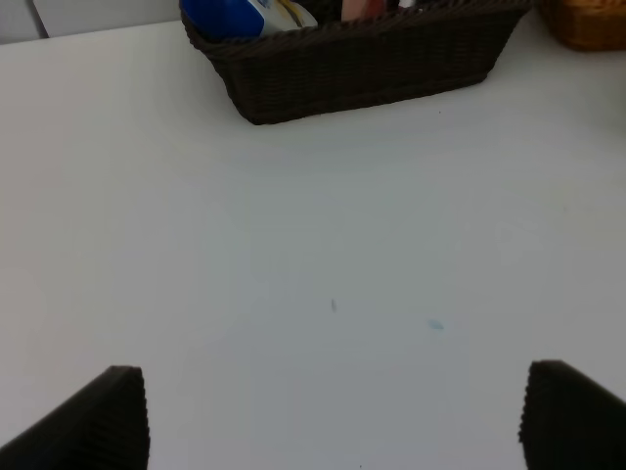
**The light basket @ (587,23) — depth in inches?**
21.1

**Now find how far the light basket @ (587,23) is from the dark basket @ (362,69). Report lengths in inches.**
8.4

**Give me the depth of the spot at pixel (184,54). Report lengths in inches.**
23.1

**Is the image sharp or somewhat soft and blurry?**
Somewhat soft and blurry

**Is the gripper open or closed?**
Open

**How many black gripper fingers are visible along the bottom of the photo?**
Two black gripper fingers are visible.

**Range to the dark basket @ (362,69) in inches?**
19.6

